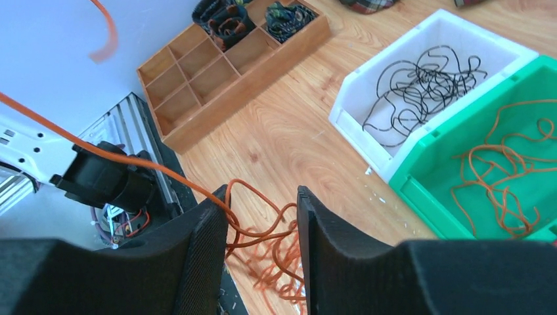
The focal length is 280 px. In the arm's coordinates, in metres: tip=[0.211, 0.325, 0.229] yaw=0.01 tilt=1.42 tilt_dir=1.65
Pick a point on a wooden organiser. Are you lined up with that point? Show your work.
Wooden organiser: pixel (201, 81)
Going straight down, the gripper lands at: (340, 264)
Offset right in the image ≈ -0.216 m
Offset up in the image ≈ 0.331 m
Image right, in the arm's axes = (cos(yaw), sin(yaw)) = (cos(0.01), sin(0.01)) = (1.000, 0.010)
Image up, in the arm's axes = (-sin(yaw), cos(yaw)) = (-0.010, 1.000)
Move = offset right * image right + offset up * image up = -0.216 * (1.000, 0.010) + 0.331 * (-0.010, 1.000) = (-0.219, 0.329) m
Target = tip + move = (0.211, 0.325) + (-0.219, 0.329) = (-0.008, 0.654) m
Length of the move = sqrt((-0.219)^2 + 0.329^2) = 0.395 m
Lined up (within 0.02 m)? 0.395 >= 0.02, so no
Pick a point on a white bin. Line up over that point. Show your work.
White bin: pixel (443, 29)
Going straight down, the gripper lands at: (340, 264)
Offset right in the image ≈ 0.165 m
Offset up in the image ≈ 0.246 m
Image right, in the arm's axes = (cos(yaw), sin(yaw)) = (cos(0.01), sin(0.01)) = (1.000, 0.010)
Image up, in the arm's axes = (-sin(yaw), cos(yaw)) = (-0.010, 1.000)
Move = offset right * image right + offset up * image up = 0.165 * (1.000, 0.010) + 0.246 * (-0.010, 1.000) = (0.163, 0.248) m
Target = tip + move = (0.211, 0.325) + (0.163, 0.248) = (0.374, 0.573) m
Length of the move = sqrt(0.163^2 + 0.248^2) = 0.297 m
Lined up before moving (within 0.02 m)? 0.297 >= 0.02, so no
